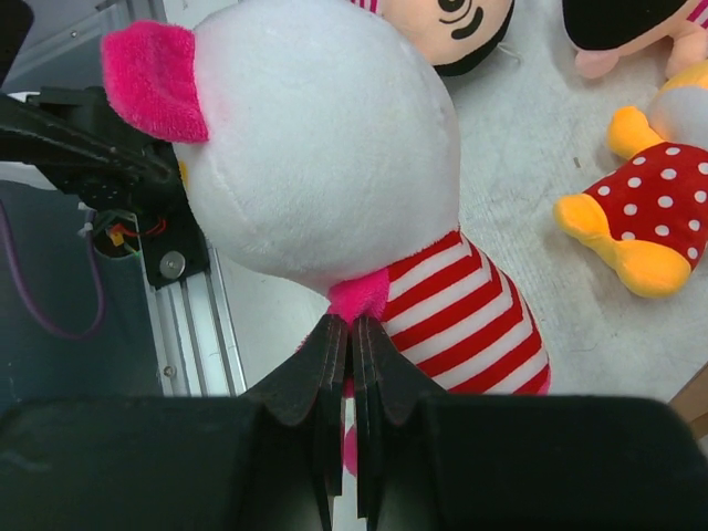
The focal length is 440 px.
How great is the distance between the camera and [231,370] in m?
0.413

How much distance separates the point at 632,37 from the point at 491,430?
40.7cm

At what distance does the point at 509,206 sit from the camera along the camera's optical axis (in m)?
0.378

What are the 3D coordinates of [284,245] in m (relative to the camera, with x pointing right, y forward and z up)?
(-0.019, 0.124, 0.005)

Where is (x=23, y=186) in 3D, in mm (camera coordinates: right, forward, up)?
(-402, 527, 95)

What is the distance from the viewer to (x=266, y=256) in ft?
0.417

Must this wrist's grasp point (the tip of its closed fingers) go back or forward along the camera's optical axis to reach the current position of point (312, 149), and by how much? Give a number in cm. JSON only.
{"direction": "back", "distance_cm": 3.2}

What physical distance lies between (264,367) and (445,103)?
1.065 feet

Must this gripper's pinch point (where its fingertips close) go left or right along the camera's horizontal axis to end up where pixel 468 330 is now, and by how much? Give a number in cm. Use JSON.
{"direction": "right", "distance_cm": 4.2}

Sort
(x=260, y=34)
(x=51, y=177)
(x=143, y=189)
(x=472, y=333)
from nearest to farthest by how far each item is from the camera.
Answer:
(x=260, y=34), (x=472, y=333), (x=51, y=177), (x=143, y=189)

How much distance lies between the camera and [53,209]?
50.8 centimetres

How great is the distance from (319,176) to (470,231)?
288 mm

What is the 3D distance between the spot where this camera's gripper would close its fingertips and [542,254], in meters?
0.270

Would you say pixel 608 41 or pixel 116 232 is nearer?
pixel 608 41

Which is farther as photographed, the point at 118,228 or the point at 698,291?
the point at 118,228

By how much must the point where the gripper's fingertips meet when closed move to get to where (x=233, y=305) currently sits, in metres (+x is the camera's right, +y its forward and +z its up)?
(-0.112, 0.276, -0.022)

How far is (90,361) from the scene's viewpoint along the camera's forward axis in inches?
17.92

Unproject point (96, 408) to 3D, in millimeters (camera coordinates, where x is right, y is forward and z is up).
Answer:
(-20, 33, -11)

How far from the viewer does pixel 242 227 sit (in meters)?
0.121

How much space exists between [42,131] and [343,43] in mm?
95

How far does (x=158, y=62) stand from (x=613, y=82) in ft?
1.292

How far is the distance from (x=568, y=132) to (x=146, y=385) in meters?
0.463

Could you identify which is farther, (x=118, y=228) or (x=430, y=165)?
(x=118, y=228)

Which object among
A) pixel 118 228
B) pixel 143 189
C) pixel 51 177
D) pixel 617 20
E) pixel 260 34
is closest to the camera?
pixel 260 34

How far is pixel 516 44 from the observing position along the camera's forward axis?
40.5 centimetres

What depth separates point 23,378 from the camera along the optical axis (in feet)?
1.546

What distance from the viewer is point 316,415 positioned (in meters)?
0.069
